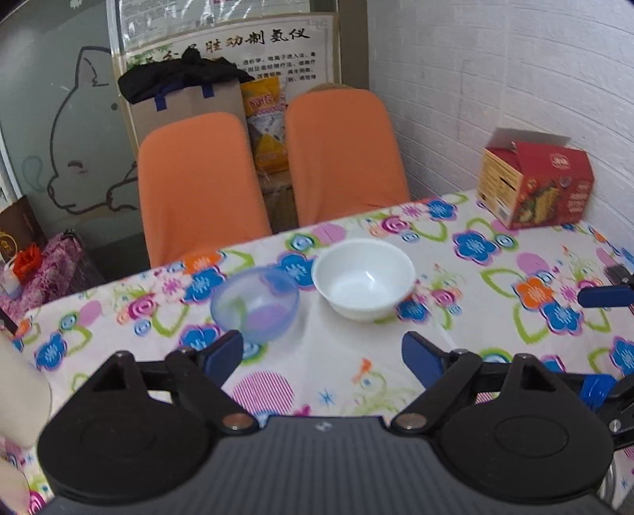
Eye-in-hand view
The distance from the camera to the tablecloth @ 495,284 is 36.1 cm.
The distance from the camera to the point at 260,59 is 98.4 cm.
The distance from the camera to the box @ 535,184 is 39.3 cm.
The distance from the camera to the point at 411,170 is 110.9 cm.
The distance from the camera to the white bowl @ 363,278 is 38.3 cm.
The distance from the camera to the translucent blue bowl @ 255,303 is 36.3 cm.
